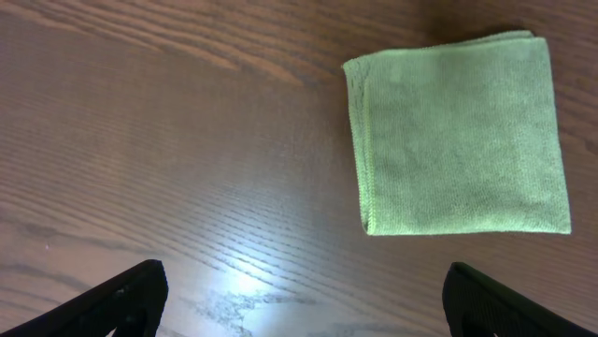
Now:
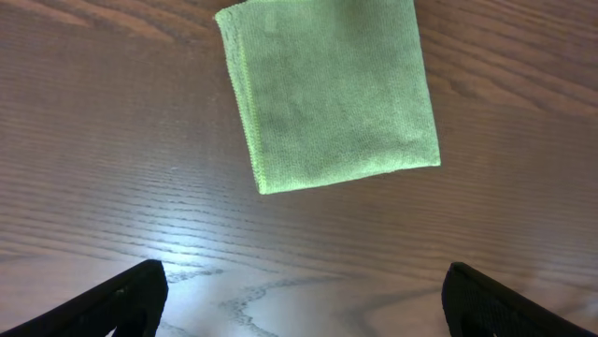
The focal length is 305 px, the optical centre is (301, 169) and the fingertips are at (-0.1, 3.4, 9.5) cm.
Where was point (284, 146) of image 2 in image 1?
[397, 191]
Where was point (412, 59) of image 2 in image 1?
[544, 116]
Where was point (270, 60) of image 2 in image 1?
[392, 108]
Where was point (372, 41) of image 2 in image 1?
[498, 96]
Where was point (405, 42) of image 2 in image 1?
[536, 99]
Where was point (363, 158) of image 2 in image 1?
[478, 214]
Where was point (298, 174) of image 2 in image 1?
[408, 221]
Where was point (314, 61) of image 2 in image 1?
[434, 111]
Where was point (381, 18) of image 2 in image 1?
[512, 73]
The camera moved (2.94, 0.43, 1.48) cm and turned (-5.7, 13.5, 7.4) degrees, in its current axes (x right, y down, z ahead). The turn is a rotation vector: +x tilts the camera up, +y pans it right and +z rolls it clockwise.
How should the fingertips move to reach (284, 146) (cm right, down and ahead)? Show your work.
Match in image 1: (397, 191)
Lens distortion: small
Corrected for the turn = (397, 191) rotated by (5.7, -13.5, -7.4) degrees = (322, 153)
Parallax in x = 322 - 284 = 38 px
Pixels from centre = 322 - 301 = 21 px
Depth = (focal length * move right - pixels from centre * move ahead) / parallax = (305 * 2.94 - 21 * 1.48) / 38 = (896.7 - 31.08) / 38 = 865.62 / 38 = 22.8 cm
Right of the camera = (x - centre x) * depth / focal length = (284 - 301) * 22.8 / 305 = -1.3 cm
Down from the camera = (y - centre y) * depth / focal length = (146 - 169) * 22.8 / 305 = -1.7 cm
Offset = (right, down, depth) - fingertips = (-1.3, -1.7, 22.8) - (-0.1, 3.4, 9.5) = (-1.2, -5.1, 13.3) cm
Between the fingers? no
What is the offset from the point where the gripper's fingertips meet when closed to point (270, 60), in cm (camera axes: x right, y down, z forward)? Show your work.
Match in image 1: (392, 108)
Lens distortion: small
Corrected for the turn = (392, 108) rotated by (5.7, -13.5, -7.4) degrees = (309, 72)
Parallax in x = 309 - 270 = 39 px
Pixels from centre = 309 - 301 = 8 px
Depth = (focal length * move right - pixels from centre * move ahead) / parallax = (305 * 2.94 - 8 * 1.48) / 39 = (896.7 - 11.84) / 39 = 884.86 / 39 = 22.7 cm
Right of the camera = (x - centre x) * depth / focal length = (270 - 301) * 22.7 / 305 = -2.3 cm
Down from the camera = (y - centre y) * depth / focal length = (60 - 169) * 22.7 / 305 = -8.1 cm
Offset = (right, down, depth) - fingertips = (-2.3, -8.1, 22.7) - (-0.1, 3.4, 9.5) = (-2.2, -11.5, 13.2) cm
Between the fingers? no
